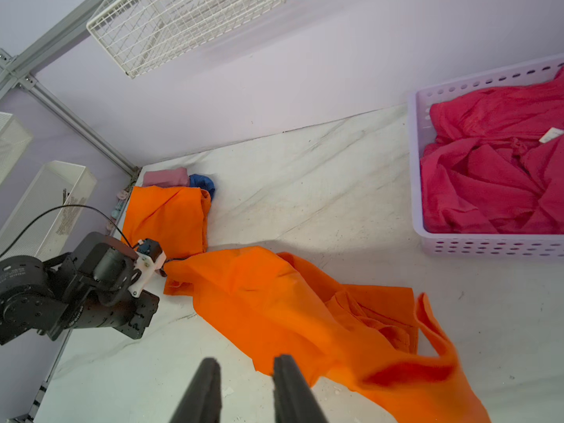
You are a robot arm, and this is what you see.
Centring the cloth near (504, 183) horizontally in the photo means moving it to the left.
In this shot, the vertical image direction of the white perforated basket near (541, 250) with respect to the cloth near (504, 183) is down.
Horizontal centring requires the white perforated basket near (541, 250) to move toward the left.
